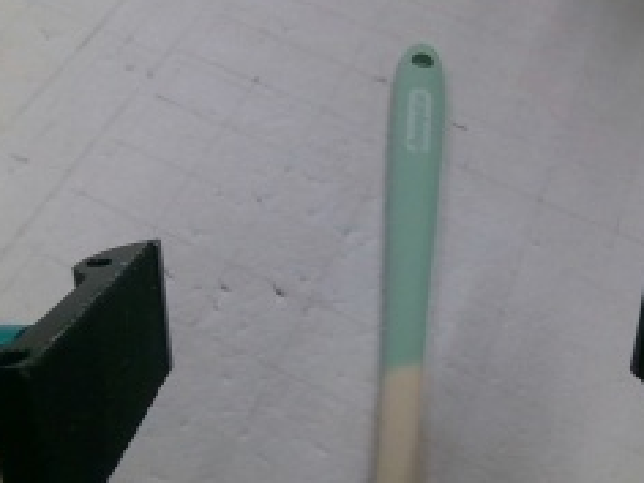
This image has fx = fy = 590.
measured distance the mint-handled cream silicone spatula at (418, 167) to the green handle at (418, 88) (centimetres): 3.1
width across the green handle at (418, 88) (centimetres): 1.4
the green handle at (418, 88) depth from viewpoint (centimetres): 19.2
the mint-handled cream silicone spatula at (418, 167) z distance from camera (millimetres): 178
